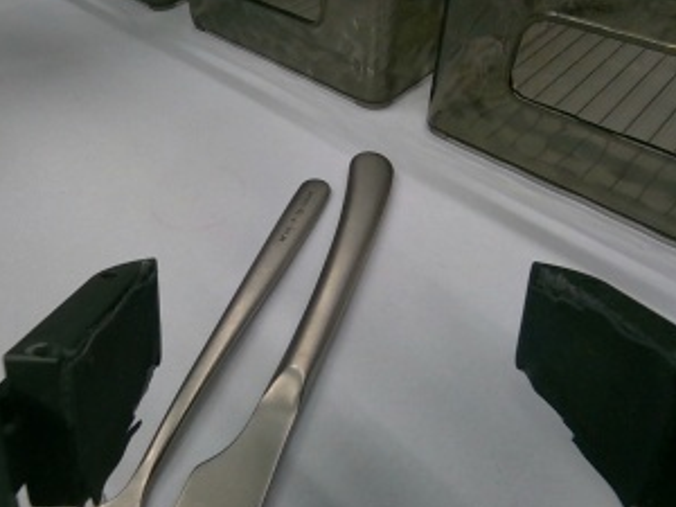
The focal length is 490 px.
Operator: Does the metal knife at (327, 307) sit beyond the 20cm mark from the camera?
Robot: No
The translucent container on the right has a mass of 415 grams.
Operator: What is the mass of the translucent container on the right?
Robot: 415 grams
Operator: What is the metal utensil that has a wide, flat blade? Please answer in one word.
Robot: Knife
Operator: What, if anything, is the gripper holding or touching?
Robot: The gripper does not appear to be holding anything.
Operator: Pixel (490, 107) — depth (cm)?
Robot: Roughly 19.7cm
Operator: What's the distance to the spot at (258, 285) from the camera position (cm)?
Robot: Roughly 16.5cm
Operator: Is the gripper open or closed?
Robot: It is open.
